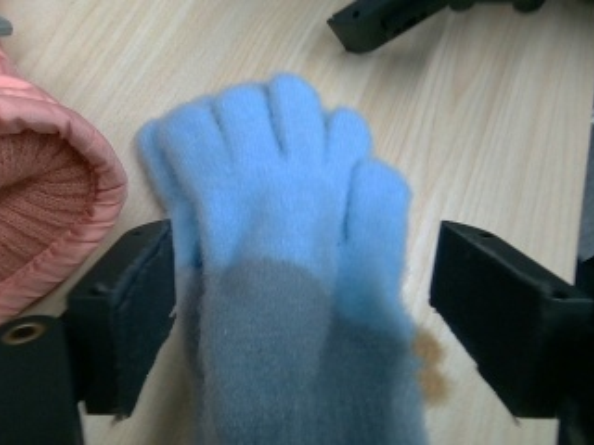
From the camera's viewpoint, is the surface at (71, 240) closer in than the surface at (292, 414)?
No.
Tell me the distance from the camera to the surface at (368, 358). Don't use digits.
Nine centimetres.
What is the depth value of the surface at (160, 377)? Don't use digits.
Eleven centimetres.
Calculate the distance from the surface at (292, 414) to the surface at (160, 377). Don't use digits.
Five centimetres.
